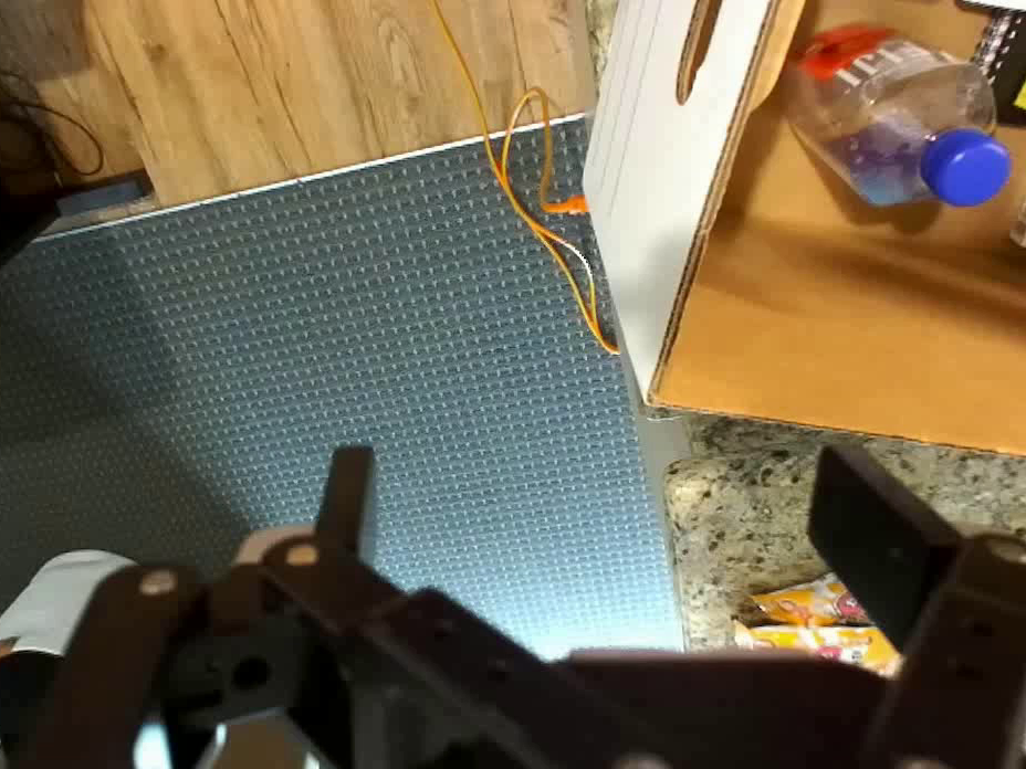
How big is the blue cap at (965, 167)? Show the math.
Physical span ≈ 3.5 cm
Edges: (929, 145), (999, 189)
Span in the image = sqrt((999 - 929)^2 + (189 - 145)^2) = 83 px
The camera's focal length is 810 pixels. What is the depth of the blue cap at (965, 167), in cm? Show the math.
Depth = focal length * physical span / span in the image = 810 * 3.5 / 83 = 34.2 cm
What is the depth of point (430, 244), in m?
1.343
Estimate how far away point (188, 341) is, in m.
1.453
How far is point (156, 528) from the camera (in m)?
1.690
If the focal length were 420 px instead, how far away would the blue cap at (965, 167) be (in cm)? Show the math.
Depth = focal length * physical span / span in the image = 420 * 3.5 / 83 = 17.7 cm
